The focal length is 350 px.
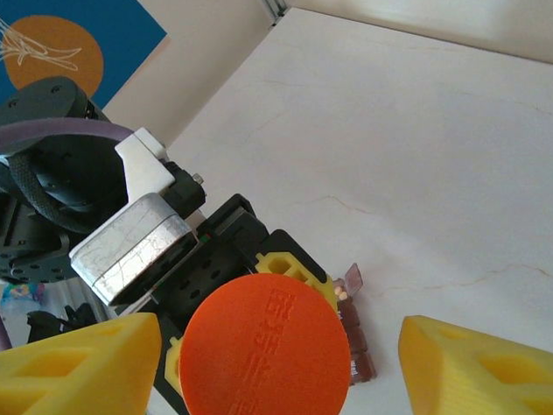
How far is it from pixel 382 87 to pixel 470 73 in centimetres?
12.0

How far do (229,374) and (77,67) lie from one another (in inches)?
28.37

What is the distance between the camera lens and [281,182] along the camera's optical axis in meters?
0.555

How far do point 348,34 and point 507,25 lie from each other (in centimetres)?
26.3

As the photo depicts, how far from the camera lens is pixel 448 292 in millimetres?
373

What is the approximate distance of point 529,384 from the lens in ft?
0.195

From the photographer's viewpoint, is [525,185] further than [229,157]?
No

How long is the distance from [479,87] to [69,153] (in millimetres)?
488

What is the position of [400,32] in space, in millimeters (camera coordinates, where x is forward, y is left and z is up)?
(567, -206, 290)

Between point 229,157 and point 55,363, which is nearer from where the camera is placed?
point 55,363

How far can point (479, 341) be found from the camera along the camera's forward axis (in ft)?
0.246

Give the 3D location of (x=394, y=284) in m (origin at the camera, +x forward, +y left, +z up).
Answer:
(0.404, -0.139, -0.090)

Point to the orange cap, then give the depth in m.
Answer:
(266,348), 0.097 m

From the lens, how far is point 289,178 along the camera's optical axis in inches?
21.65

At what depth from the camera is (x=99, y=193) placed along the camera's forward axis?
20.5 cm

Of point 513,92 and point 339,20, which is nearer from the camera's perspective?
point 513,92

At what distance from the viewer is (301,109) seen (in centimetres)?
60.3

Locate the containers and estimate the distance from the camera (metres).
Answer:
(357, 348), 0.375 metres

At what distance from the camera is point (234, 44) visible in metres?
0.802
